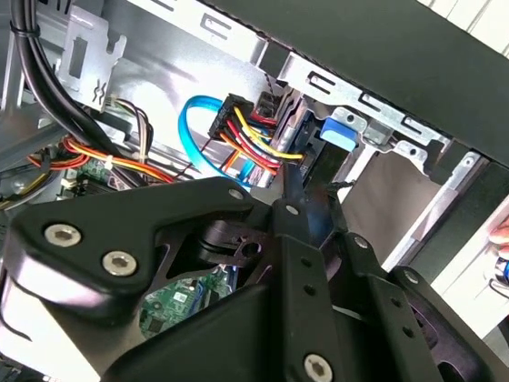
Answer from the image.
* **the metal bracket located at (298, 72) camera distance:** 147 mm.
